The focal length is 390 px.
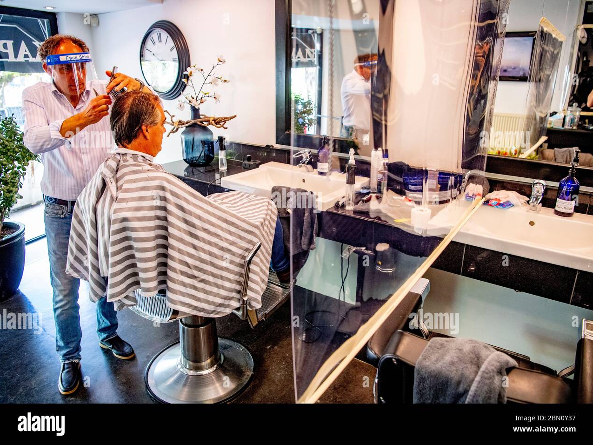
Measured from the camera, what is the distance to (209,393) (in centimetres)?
197

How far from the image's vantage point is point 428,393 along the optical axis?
0.95 m

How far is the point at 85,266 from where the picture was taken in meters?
1.77

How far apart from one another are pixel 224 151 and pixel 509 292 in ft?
7.15

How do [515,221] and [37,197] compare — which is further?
[37,197]

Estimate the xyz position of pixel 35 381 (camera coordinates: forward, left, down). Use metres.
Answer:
(2.06, 1.37, 0.83)

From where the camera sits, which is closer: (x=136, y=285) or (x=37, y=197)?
(x=136, y=285)

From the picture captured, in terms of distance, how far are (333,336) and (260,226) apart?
789 millimetres

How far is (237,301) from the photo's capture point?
67.2 inches

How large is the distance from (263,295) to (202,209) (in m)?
1.23

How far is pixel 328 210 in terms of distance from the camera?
1.08 m

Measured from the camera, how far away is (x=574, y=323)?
1909 mm

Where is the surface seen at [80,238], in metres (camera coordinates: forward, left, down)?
(1.73, 0.95, 0.07)

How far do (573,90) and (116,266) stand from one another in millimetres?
2209

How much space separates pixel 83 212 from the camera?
1.65 meters

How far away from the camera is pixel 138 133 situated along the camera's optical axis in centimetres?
156

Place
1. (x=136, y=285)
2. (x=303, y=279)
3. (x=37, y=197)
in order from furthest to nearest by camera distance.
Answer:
(x=37, y=197), (x=136, y=285), (x=303, y=279)

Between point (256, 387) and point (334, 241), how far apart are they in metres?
1.24

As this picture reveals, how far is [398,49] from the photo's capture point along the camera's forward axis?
1304mm

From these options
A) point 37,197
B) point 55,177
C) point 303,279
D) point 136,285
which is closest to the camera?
point 303,279

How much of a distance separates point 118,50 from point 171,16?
3.01 feet

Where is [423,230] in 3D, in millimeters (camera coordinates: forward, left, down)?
(1440, -464, 28)
